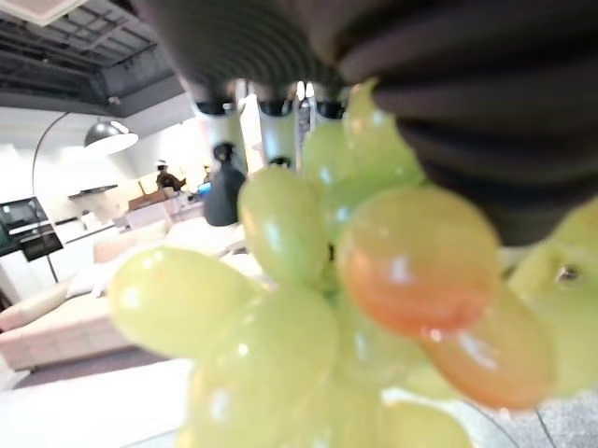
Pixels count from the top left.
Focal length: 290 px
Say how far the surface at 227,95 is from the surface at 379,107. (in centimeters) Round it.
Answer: 6 cm or so.
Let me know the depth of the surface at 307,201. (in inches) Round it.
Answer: Roughly 3 in.
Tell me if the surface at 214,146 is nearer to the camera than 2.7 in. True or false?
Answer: False
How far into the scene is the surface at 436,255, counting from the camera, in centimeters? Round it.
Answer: Close to 4 cm.
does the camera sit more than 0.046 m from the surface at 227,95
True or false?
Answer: True
